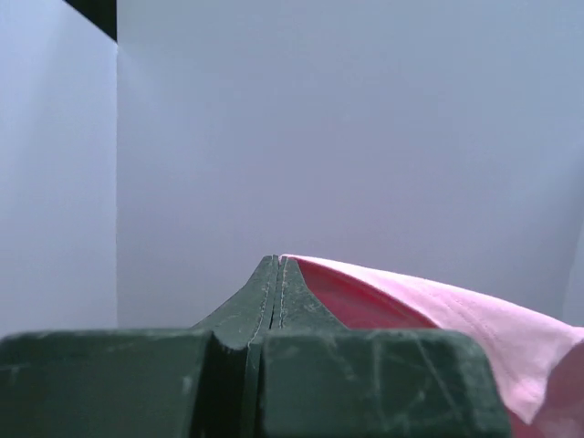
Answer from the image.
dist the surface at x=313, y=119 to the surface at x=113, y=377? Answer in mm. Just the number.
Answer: 763
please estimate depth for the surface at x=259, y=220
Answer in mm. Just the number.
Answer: 801
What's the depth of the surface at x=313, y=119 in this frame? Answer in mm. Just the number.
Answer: 756
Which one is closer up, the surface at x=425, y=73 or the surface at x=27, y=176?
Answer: surface at x=27, y=176
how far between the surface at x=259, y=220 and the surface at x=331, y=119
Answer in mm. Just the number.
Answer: 270
